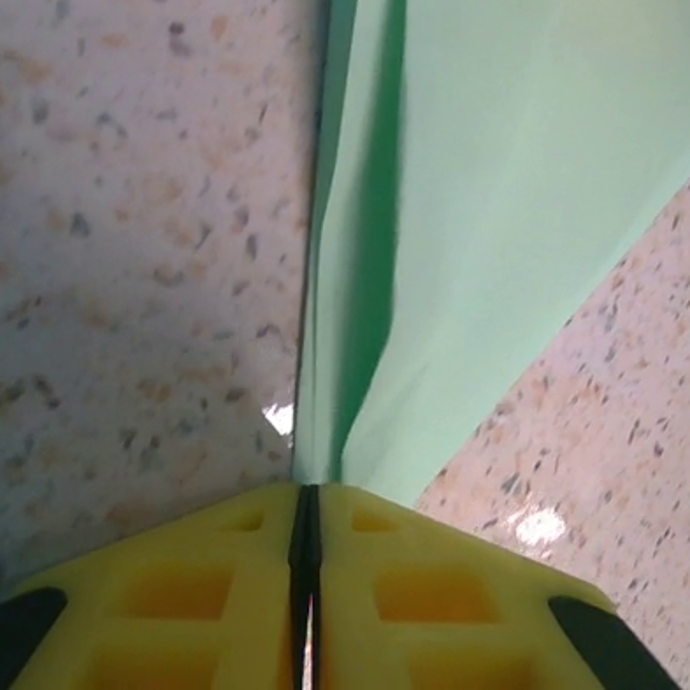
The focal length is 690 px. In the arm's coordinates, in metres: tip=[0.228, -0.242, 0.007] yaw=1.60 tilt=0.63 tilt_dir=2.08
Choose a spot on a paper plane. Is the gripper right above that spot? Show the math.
Paper plane: at (541, 146)
Spot straight below the gripper: (298, 514)
Error right in the picture ≈ 0.045 m
Error up in the picture ≈ 0.050 m
Picture right, in the arm's axes = (cos(yaw), sin(yaw)) = (cos(1.60), sin(1.60)) = (-0.029, 1.000)
Picture up, in the arm's axes = (-sin(yaw), cos(yaw)) = (-1.000, -0.029)
Move = error right × picture right + error up × picture up = 0.045 × (-0.029, 1.000) + 0.050 × (-1.000, -0.029) = (-0.051, 0.044) m
Target = tip + move = (0.228, -0.242) + (-0.051, 0.044) = (0.177, -0.198) m
Distance to move = √((-0.051)² + 0.044²) = 0.067 m
Lined up (within 0.02 m)? 0.067 ≥ 0.02, so no
